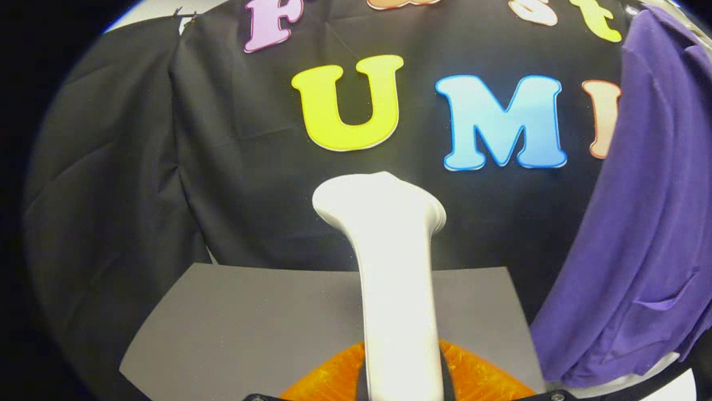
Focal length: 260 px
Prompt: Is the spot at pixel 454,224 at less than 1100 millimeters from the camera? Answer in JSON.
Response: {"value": true}

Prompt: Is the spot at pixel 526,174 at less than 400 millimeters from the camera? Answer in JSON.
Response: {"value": false}

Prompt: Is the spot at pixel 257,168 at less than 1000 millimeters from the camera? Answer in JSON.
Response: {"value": true}

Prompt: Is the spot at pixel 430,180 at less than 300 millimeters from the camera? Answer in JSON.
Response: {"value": false}

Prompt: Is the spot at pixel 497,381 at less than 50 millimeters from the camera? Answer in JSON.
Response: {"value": false}

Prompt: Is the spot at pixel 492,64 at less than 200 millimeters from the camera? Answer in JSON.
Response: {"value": false}

